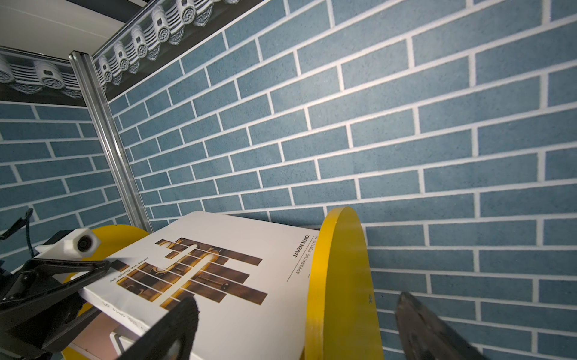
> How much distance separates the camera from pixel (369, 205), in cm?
34.6 centimetres
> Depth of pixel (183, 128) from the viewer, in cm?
46.9 centimetres
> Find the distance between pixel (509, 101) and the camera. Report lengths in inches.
9.8 inches
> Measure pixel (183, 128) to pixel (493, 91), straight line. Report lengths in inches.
21.6 inches
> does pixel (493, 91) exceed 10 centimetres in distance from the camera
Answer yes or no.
yes
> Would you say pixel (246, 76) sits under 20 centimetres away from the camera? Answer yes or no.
no
